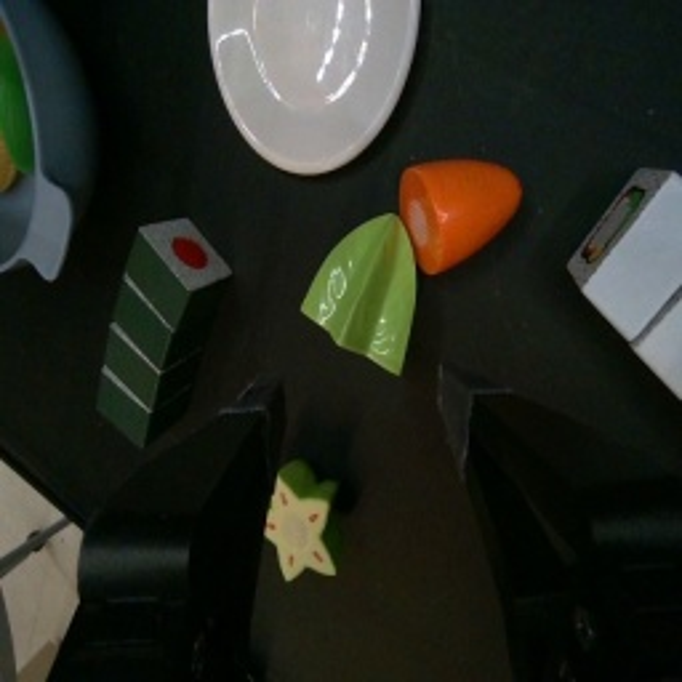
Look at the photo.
* **Euclidean distance the point at (x=278, y=603) to the small yellow star-shaped toy starfruit at (x=299, y=526):** 9 centimetres
* **point-to-point distance the point at (x=131, y=419)–the point at (x=201, y=366):** 5 centimetres
* **the point at (x=278, y=603) depth:** 29 centimetres
* **the point at (x=339, y=579) / the point at (x=49, y=595) distance:** 248 centimetres
* **viewer distance to the small yellow star-shaped toy starfruit at (x=299, y=526):** 23 centimetres
* **the point at (x=339, y=579) range from camera:** 26 centimetres
* **camera-to-point at (x=49, y=595) distance:** 208 centimetres
* **the point at (x=331, y=456) range from camera:** 25 centimetres
